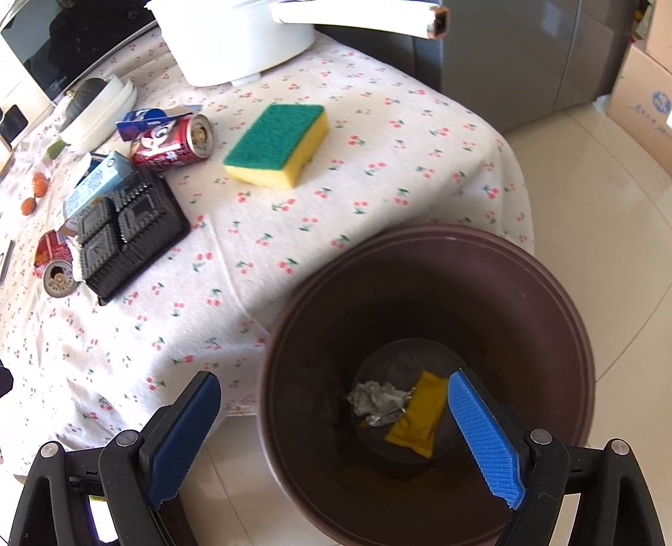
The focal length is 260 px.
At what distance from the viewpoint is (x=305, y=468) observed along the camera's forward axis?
0.666ft

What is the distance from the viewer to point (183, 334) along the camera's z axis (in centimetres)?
20.2

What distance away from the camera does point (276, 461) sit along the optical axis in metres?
0.177

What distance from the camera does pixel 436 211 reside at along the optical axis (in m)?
0.242

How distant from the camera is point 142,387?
201mm

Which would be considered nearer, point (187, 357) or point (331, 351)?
point (187, 357)

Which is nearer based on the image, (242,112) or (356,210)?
(356,210)

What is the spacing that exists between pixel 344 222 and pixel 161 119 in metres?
0.216

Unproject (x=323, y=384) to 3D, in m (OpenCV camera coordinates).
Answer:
(-0.014, 0.114, 0.318)

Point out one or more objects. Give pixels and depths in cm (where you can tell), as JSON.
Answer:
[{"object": "wrapper", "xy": [418, 416], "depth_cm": 39.6}, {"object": "bin", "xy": [546, 268]}]

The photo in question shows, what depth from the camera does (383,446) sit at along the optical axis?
14.91 inches

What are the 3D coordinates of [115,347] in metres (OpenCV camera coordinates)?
(-0.192, 0.058, 0.204)

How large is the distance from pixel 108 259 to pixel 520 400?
431mm

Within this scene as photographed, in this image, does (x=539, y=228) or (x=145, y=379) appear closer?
(x=145, y=379)

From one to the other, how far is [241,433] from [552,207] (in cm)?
71.0

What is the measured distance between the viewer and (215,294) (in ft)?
0.679

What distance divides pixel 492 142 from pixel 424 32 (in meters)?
0.124

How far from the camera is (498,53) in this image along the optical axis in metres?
0.346
